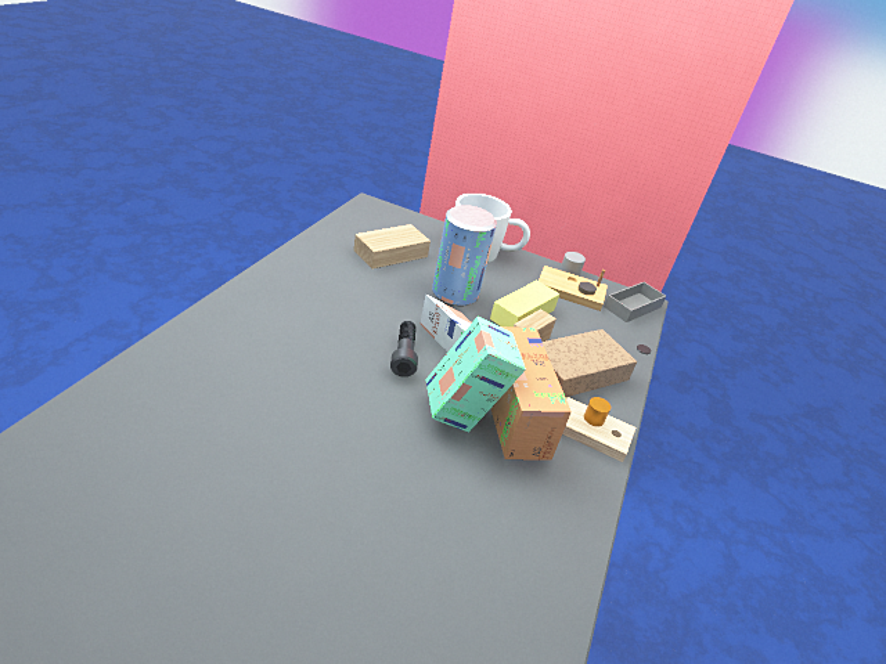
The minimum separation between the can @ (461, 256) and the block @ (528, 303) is 0.035 m.
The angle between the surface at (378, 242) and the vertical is 89 deg.
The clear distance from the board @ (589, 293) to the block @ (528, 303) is 0.021 m.
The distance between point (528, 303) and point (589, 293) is 0.124 m.
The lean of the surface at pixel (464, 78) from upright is 0 deg.
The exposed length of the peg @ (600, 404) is 0.022 m.
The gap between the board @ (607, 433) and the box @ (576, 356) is 0.010 m.
